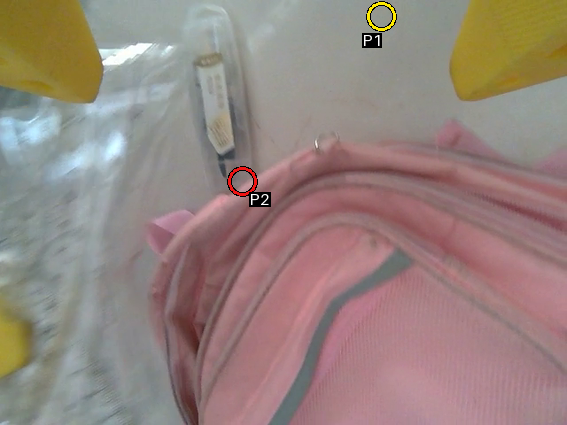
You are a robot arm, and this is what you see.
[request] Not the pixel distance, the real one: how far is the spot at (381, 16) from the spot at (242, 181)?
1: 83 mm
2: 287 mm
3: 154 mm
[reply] 3
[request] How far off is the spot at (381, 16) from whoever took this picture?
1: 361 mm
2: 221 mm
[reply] 2
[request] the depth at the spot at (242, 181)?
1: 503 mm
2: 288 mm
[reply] 2
